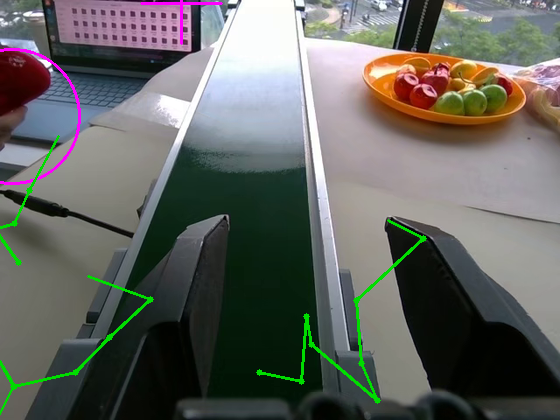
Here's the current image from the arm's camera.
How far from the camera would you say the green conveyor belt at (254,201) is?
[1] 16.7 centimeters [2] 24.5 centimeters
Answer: [1]
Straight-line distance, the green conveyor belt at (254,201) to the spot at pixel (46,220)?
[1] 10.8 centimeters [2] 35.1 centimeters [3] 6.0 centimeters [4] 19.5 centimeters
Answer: [4]
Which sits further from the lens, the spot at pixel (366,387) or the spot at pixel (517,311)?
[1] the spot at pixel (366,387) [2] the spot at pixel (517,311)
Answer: [1]
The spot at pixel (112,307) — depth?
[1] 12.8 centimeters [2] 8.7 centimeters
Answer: [1]
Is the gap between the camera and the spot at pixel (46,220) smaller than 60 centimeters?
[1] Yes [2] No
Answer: [1]
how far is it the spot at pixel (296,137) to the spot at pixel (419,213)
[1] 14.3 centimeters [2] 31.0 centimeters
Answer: [1]
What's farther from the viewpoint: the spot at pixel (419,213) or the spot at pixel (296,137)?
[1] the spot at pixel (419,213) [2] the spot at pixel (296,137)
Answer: [1]
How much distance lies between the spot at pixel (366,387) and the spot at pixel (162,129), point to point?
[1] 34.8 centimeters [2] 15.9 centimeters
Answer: [1]
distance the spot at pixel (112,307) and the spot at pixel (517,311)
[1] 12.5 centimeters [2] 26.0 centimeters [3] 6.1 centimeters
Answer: [1]
